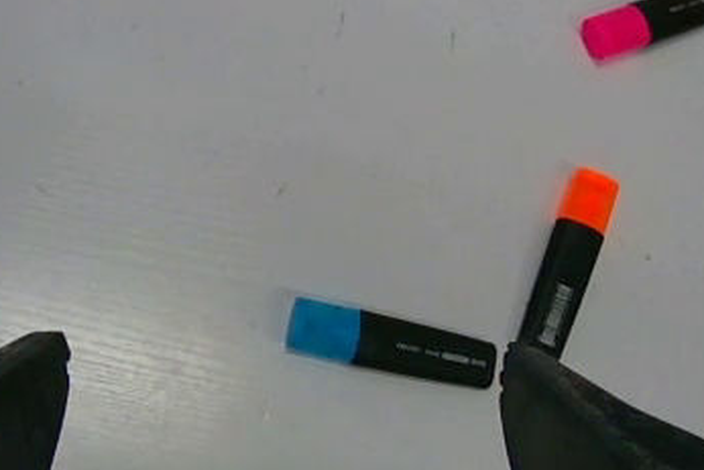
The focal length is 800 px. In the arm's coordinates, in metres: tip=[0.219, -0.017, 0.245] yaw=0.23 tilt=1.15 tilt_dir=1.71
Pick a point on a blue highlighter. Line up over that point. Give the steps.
Blue highlighter: at (389, 342)
Where the gripper would land: (200, 428)
Gap right in the image ≈ 0.087 m
Gap up in the image ≈ 0.042 m
Image right, in the arm's axes = (cos(yaw), sin(yaw)) = (cos(0.23), sin(0.23)) = (0.974, 0.228)
Image up, in the arm's axes = (-sin(yaw), cos(yaw)) = (-0.228, 0.974)
Move = gap right · image right + gap up · image up = 0.087 · (0.974, 0.228) + 0.042 · (-0.228, 0.974) = (0.075, 0.061) m
Target = tip + move = (0.219, -0.017) + (0.075, 0.061) = (0.294, 0.044) m
Length of the move = √(0.075² + 0.061²) = 0.097 m
Lined up before moving (within 0.02 m)? 0.097 ≥ 0.02, so no
